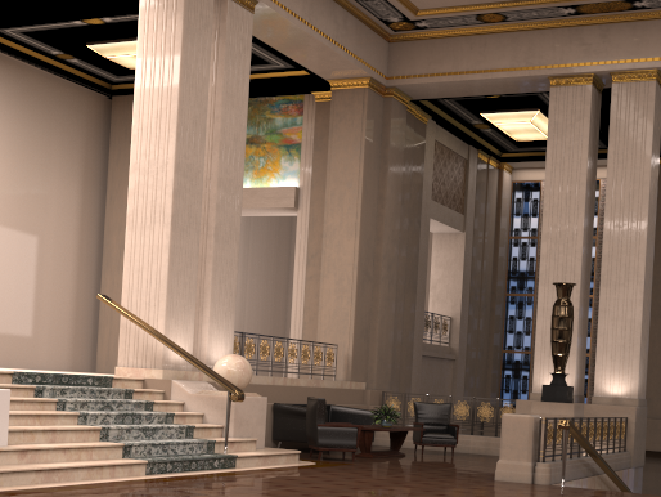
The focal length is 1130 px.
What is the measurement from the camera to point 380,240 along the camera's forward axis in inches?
800

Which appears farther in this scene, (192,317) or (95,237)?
(95,237)

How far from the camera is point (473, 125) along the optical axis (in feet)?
78.0

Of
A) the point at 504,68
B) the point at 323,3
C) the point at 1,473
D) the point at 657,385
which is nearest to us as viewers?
the point at 1,473

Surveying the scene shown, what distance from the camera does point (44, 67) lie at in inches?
813

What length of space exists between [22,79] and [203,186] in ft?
21.1

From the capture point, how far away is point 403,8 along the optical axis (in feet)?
62.7

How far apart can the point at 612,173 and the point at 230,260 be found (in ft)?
22.1

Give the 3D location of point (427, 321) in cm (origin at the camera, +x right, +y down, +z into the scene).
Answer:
(200, 151, 2338)

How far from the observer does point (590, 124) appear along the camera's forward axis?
19031mm

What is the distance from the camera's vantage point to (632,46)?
18674 mm

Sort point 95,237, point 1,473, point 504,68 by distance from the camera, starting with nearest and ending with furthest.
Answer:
point 1,473 → point 504,68 → point 95,237

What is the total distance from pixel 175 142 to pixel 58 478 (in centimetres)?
574

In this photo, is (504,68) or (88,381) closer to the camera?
(88,381)

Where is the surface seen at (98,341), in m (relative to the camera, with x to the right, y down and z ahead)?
(-4.50, 1.81, 21.86)

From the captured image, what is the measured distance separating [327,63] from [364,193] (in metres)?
2.29

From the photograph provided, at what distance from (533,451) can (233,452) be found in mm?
3577

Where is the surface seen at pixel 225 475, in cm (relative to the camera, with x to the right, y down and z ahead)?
(-111, 240, 1181)

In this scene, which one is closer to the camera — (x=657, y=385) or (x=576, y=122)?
(x=576, y=122)

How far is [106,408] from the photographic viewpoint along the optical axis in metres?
12.7

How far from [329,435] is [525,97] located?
29.4ft

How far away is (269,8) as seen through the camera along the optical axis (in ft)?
54.8

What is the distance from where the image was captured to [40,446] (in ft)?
34.0
